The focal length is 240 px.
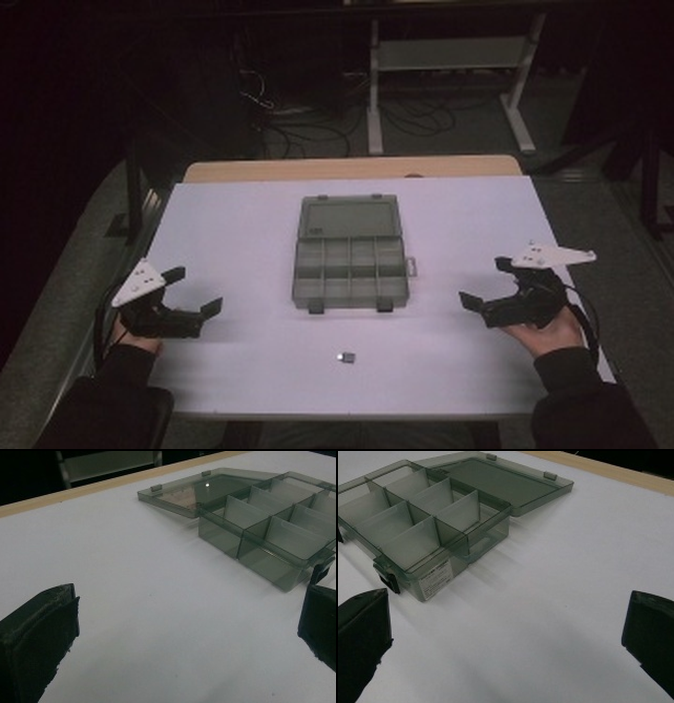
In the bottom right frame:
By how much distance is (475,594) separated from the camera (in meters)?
0.221

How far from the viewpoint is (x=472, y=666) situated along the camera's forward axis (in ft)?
0.577

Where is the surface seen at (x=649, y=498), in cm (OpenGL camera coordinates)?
(18.5, 10.2, -32.7)

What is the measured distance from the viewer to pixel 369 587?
223mm

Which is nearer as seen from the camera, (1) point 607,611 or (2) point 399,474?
(1) point 607,611

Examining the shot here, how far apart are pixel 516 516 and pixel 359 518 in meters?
0.184

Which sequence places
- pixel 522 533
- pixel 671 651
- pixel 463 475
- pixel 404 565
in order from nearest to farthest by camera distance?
1. pixel 671 651
2. pixel 404 565
3. pixel 522 533
4. pixel 463 475

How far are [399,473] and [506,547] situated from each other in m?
0.190

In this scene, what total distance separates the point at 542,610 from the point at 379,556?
151 mm

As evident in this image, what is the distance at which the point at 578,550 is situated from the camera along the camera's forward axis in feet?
0.867

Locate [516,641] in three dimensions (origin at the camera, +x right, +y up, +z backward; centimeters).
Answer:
(0.8, -5.1, -19.1)

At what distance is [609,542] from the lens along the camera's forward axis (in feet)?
0.891

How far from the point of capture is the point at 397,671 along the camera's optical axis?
17.0cm

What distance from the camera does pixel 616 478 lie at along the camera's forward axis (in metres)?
0.364

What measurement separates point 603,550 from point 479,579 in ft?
0.446

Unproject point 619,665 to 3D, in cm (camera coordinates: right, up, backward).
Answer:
(8.1, -6.3, -17.8)

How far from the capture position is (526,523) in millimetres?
295

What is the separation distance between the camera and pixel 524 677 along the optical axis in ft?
0.566

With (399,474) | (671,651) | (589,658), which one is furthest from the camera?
(399,474)

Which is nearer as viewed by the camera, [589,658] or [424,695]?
[424,695]

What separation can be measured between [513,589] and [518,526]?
0.318 ft

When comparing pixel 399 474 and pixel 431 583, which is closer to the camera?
pixel 431 583

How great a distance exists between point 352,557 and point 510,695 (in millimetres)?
221
